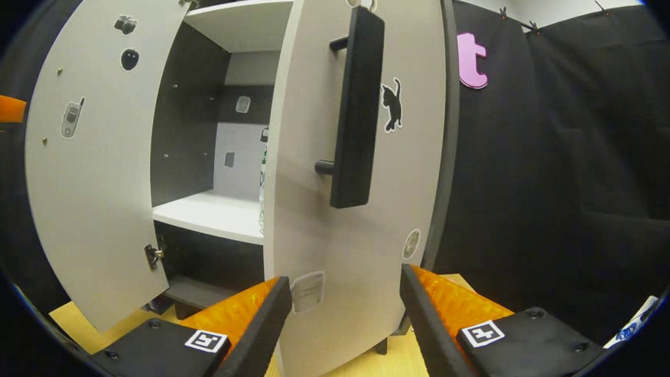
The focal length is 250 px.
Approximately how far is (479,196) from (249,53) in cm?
100.0

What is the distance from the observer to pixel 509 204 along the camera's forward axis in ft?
2.768

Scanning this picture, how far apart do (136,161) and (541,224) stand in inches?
52.44

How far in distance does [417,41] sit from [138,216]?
0.535m

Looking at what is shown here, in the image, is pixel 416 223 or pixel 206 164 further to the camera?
pixel 206 164

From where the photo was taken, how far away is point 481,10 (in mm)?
699

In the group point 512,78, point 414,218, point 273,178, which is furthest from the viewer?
point 512,78

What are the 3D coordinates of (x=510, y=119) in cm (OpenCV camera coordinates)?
(73.3, -30.9, 78.7)

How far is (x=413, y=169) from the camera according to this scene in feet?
0.918

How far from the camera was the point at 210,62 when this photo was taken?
1.605ft

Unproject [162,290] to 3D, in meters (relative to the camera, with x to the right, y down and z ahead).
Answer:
(-0.366, 0.256, 0.382)

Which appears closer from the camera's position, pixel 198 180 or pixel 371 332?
pixel 371 332

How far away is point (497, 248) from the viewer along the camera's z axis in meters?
0.876

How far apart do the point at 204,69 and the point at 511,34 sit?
130.5 cm

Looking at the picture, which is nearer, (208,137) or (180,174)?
(180,174)

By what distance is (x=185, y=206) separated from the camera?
44.4cm

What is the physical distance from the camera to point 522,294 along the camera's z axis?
78.2 centimetres

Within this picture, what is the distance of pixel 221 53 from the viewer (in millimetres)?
526

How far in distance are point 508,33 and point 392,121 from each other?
1176 millimetres

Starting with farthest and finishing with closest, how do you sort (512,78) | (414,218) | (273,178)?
(512,78)
(414,218)
(273,178)

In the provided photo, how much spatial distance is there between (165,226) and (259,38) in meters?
0.541

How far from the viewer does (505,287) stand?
0.881 m

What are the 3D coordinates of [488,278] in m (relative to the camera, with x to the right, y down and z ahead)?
(0.701, 0.491, 0.900)
